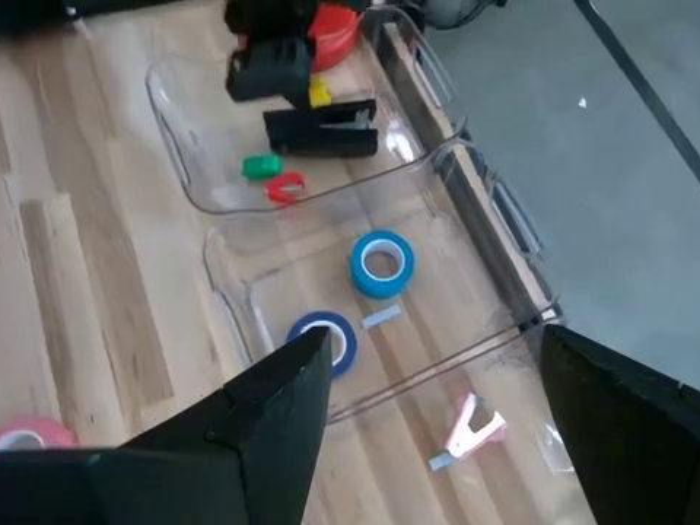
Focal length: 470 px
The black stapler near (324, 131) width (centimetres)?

My estimate is 5.2 cm.

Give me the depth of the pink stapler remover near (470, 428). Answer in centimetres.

About 43.3 cm.

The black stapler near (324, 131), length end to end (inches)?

I'd guess 4.3 in.

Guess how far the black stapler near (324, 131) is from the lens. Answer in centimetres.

I'd say 49.2 cm.

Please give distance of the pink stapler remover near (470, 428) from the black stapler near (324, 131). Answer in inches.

I get 12.9 in.

